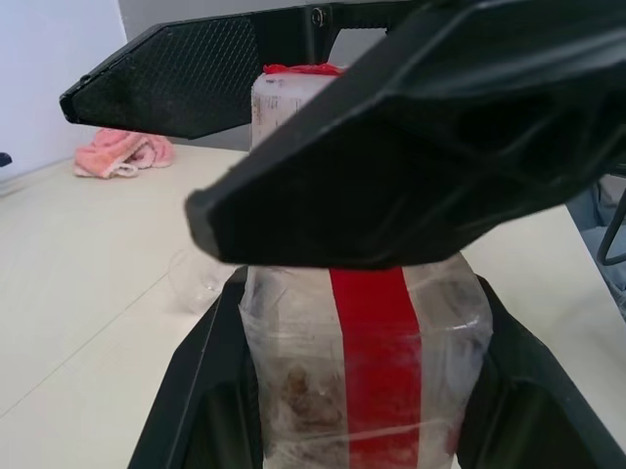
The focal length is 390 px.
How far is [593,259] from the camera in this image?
0.376 metres

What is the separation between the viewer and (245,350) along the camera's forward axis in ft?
0.202

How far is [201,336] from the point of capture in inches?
2.58

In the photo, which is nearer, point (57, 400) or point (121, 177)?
point (57, 400)

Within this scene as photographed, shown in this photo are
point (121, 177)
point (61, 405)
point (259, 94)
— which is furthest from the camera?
point (121, 177)

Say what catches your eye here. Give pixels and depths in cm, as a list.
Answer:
- red strip [377, 362]: 5.8 cm

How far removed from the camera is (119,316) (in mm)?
314

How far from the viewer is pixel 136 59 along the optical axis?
0.087m

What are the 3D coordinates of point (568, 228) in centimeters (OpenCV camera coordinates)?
(28.9, -1.0, 43.0)

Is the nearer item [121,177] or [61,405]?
[61,405]

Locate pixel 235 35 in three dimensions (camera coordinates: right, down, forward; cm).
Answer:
(-2.0, -5.2, 9.8)

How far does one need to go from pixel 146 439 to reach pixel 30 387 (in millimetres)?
270

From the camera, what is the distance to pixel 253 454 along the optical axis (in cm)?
6.4

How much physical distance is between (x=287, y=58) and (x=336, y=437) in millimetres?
95

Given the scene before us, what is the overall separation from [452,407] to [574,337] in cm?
28.5

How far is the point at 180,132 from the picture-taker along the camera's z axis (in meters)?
0.098

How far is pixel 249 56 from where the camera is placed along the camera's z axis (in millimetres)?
102
